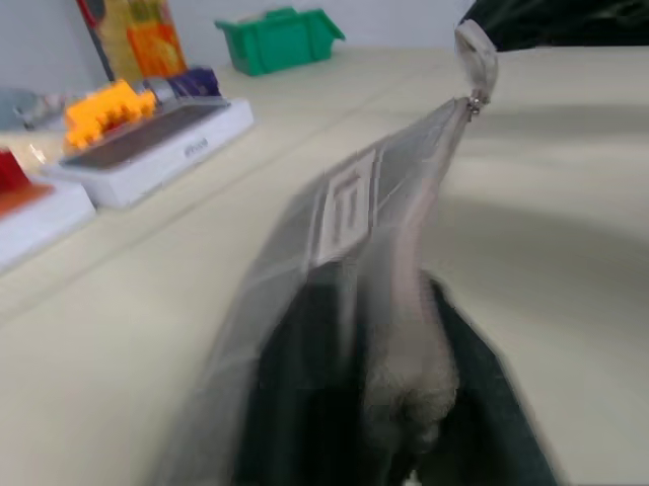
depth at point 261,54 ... 59cm.
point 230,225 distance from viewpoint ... 25cm.
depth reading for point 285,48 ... 60cm.
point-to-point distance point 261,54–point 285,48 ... 4cm.
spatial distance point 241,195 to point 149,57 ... 34cm.
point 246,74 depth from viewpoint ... 61cm.
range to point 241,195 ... 28cm.
